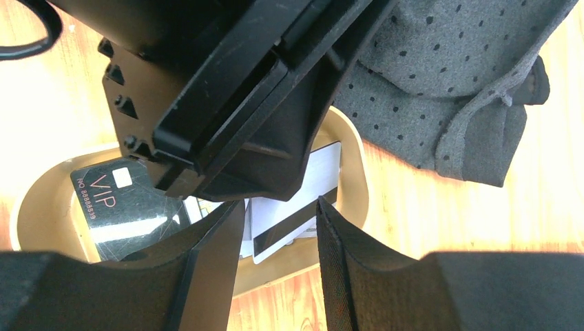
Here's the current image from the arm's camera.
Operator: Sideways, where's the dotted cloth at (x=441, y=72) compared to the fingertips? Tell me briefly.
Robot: About 10.9 centimeters to the right, I think.
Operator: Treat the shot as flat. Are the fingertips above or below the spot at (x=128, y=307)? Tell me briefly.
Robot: In the shot, the fingertips are above the spot at (x=128, y=307).
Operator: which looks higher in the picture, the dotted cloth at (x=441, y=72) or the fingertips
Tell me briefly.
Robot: In the picture, the dotted cloth at (x=441, y=72) appears higher than the fingertips.
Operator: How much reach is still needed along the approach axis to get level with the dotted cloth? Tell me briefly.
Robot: 9.6 centimeters from the fingertips.
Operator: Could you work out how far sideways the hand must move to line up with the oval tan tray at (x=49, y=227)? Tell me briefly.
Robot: About 12.3 centimeters to the left.
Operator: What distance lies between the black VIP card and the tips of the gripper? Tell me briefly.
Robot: 9.5 centimeters.
